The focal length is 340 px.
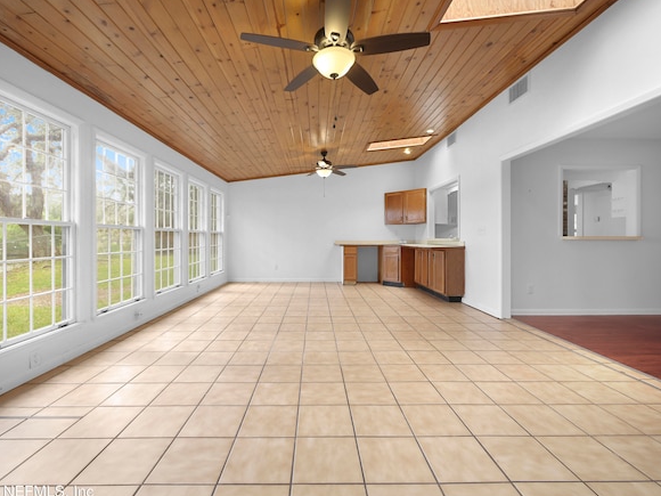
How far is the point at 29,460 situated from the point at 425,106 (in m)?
5.00

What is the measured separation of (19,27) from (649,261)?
7279mm

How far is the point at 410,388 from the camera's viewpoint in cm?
252

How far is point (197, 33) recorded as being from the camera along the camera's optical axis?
242cm

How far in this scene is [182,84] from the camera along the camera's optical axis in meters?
3.18

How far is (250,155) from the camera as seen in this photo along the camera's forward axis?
6.17 m

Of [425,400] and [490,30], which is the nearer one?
[425,400]

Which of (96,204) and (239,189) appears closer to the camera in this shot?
(96,204)

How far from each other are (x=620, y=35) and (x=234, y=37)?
295 centimetres

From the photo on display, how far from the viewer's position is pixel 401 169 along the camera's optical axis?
27.6 feet

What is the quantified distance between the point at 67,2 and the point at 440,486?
132 inches

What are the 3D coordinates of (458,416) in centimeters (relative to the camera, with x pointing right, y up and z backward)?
(79, -104, -213)

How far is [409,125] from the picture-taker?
17.7ft

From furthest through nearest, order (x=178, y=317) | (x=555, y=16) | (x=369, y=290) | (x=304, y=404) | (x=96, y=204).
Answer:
(x=369, y=290), (x=178, y=317), (x=96, y=204), (x=555, y=16), (x=304, y=404)

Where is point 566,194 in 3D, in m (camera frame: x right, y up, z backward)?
(3.47, 0.79, -5.08)

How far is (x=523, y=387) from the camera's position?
2577 mm

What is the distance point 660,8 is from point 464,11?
123cm

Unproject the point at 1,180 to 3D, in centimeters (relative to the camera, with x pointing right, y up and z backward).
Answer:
(-237, 48, -230)

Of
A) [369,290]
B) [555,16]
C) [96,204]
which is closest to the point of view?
[555,16]

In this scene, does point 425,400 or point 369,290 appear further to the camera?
point 369,290

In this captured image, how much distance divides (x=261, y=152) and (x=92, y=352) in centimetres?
410

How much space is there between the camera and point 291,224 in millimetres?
8494

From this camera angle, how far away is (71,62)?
2.62 meters
